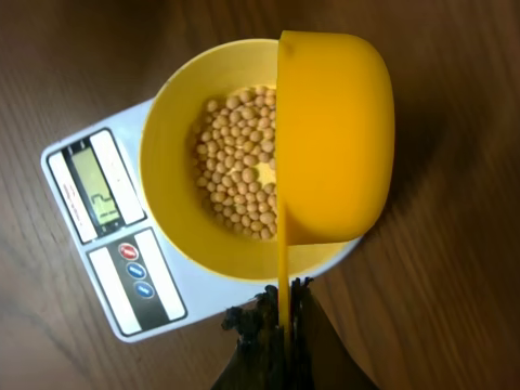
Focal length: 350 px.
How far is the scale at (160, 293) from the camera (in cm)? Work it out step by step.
Actual span ~ 15.1 cm
Edge pixels: (105, 119), (194, 321)
Span in pixels = sqrt((194 - 105)**2 + (321 - 119)**2) = 221 px
Distance = focal length * actual span / span in pixels = 350 * 15.1 / 221 = 23.9 cm
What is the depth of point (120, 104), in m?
0.26
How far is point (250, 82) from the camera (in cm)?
20.0
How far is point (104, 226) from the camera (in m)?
0.24
